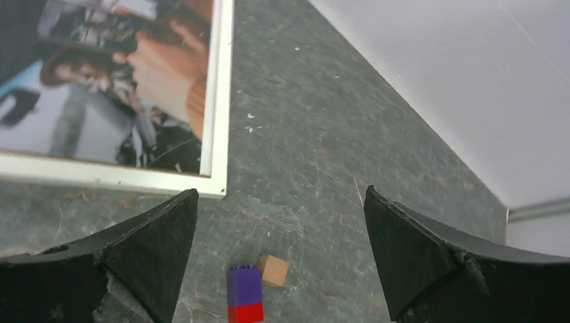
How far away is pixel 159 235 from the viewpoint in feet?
0.336

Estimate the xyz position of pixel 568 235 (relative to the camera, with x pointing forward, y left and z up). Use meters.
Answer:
(0.613, -0.604, -0.155)

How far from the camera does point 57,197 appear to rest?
305mm

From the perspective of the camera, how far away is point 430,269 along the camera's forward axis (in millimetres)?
82

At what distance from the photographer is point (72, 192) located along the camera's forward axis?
1.025ft

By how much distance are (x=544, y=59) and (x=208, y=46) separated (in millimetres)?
599

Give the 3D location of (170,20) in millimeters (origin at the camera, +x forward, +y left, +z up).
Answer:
(446, 175, 219)

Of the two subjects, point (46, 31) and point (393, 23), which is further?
point (393, 23)

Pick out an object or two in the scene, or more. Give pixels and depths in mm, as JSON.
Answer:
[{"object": "small wooden cube", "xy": [273, 271], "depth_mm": 352}, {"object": "purple-and-red toy brick", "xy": [244, 293], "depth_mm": 324}]

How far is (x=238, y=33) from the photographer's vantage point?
51.3 centimetres

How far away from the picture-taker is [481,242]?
0.265 feet

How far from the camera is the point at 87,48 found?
1.228 feet

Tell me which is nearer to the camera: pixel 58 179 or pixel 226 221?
pixel 58 179

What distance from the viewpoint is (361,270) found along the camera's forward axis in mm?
446

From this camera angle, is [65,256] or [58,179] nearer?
[65,256]

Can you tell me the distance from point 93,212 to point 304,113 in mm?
346

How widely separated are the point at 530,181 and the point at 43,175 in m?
0.907

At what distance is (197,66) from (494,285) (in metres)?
0.448
